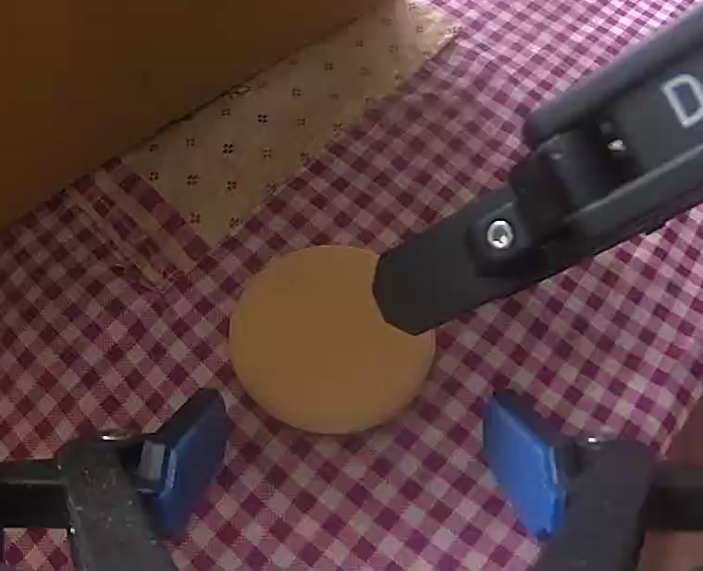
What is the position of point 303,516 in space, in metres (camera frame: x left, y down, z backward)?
(0.011, 0.056, -0.161)

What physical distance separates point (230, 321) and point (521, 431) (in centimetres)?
9.6

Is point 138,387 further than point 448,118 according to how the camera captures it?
No

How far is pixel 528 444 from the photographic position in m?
0.106

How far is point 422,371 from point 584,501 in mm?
93

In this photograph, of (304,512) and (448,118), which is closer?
(304,512)

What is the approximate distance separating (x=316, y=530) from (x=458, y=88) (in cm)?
15.0

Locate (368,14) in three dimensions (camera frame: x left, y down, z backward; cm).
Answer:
(-0.6, -10.0, -24.3)

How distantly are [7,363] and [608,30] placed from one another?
0.799 feet

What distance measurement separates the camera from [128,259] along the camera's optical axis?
193mm

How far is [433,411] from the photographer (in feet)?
0.569

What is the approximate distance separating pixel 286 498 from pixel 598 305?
0.101 meters

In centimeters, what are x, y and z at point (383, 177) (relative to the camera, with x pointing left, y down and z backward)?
(-1.0, -3.3, -20.8)

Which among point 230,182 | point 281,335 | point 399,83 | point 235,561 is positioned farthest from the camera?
point 399,83

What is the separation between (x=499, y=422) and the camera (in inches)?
4.77

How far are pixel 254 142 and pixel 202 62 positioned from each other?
3.1cm

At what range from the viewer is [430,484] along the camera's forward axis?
6.50 inches

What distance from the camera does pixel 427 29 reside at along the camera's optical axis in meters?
0.241

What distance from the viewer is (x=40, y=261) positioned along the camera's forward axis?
191 mm

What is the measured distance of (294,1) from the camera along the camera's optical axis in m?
0.210

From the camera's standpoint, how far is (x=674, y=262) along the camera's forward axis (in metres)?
0.195

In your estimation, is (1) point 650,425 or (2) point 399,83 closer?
(1) point 650,425

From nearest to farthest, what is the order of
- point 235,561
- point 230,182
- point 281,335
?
point 235,561 < point 281,335 < point 230,182
